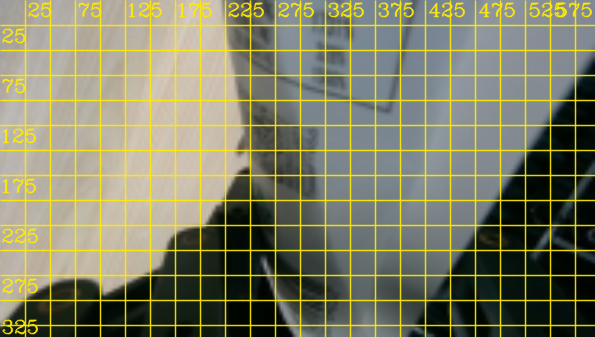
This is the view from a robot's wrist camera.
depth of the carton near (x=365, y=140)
The depth at the carton near (x=365, y=140) is 5.2 centimetres.
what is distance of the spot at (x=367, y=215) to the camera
In camera coordinates, the spot at (x=367, y=215) has a depth of 6.1 centimetres.
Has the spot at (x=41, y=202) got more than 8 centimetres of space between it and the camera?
yes
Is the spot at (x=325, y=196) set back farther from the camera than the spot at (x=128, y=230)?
no
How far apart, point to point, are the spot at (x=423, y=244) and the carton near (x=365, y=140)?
The spot at (x=423, y=244) and the carton near (x=365, y=140) are 2.7 centimetres apart.
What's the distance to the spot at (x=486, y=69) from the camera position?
The z-distance from the camera to the spot at (x=486, y=69) is 4.1 centimetres.
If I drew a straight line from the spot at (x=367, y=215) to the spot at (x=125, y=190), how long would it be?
From the spot at (x=367, y=215) to the spot at (x=125, y=190) it is 24.0 centimetres.
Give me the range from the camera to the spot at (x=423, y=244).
Relative to the camera, the spot at (x=423, y=244) sits at a depth of 6.2 centimetres.
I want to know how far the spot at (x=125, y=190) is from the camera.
The range from the camera to the spot at (x=125, y=190) is 24.6 centimetres.
